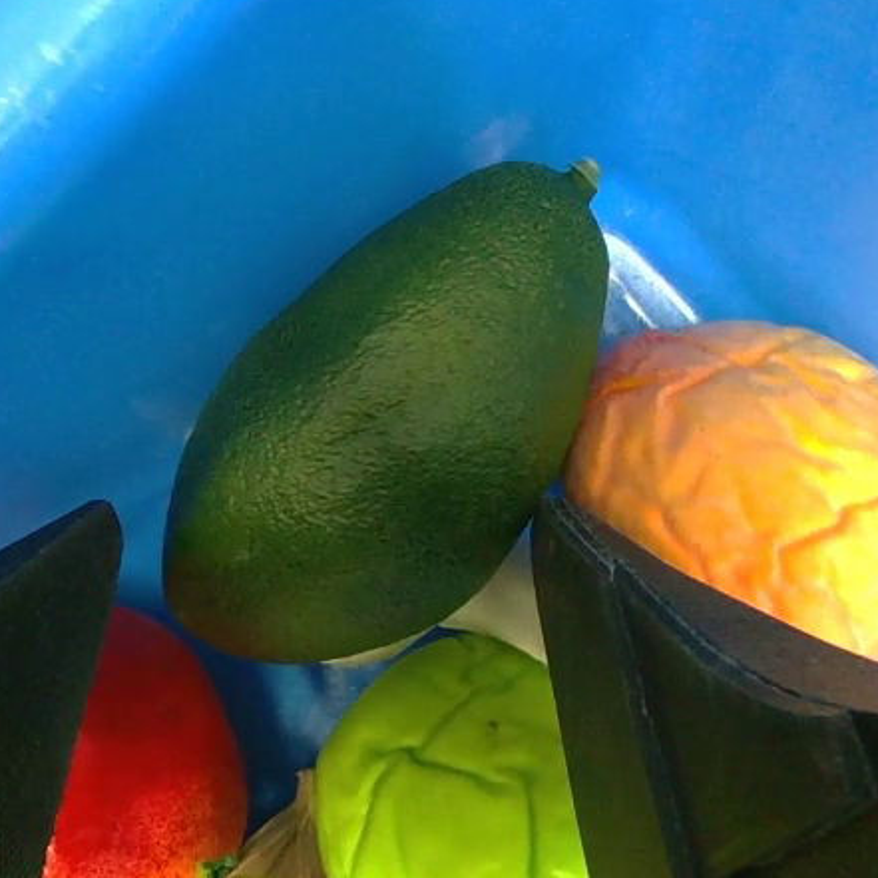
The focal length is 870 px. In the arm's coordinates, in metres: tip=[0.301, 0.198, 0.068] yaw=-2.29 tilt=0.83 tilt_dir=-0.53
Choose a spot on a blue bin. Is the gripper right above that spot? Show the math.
Blue bin: at (180, 36)
Going straight down, the gripper lands at: (324, 517)
Gap right in the picture ≈ 0.005 m, after correcting for the viewing angle (in raw pixels, the point is left of the landing spot)
Gap up in the picture ≈ 0.056 m
Picture right, in the arm's axes = (cos(yaw), sin(yaw)) = (cos(-2.29), sin(-2.29)) = (-0.659, -0.752)
Picture up, in the arm's axes = (-sin(yaw), cos(yaw)) = (0.752, -0.659)
Move = gap right × picture right + gap up × picture up = 0.005 × (-0.659, -0.752) + 0.056 × (0.752, -0.659) = (0.039, -0.041) m
Goal = tip + move = (0.301, 0.198) + (0.039, -0.041) = (0.340, 0.157) m
Length of the move = √(0.039² + (-0.041)²) = 0.057 m
Lined up (within 0.02 m)? 0.057 ≥ 0.02, so no
